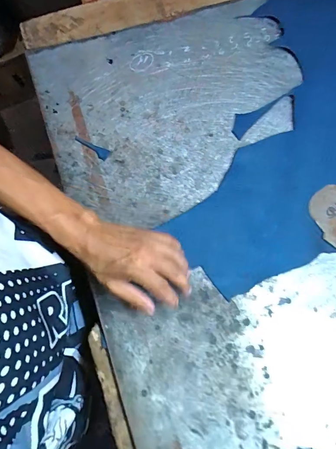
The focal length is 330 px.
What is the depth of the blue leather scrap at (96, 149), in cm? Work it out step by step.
Opposite edges: (74, 138), (111, 154)
Real size: about 6.4 cm
Apparent size = sqrt((111 - 74)^2 + (154 - 138)^2) = 40 px
Depth = focal length * real size / apparent size = 330 * 6.4 / 40 = 52.8 cm
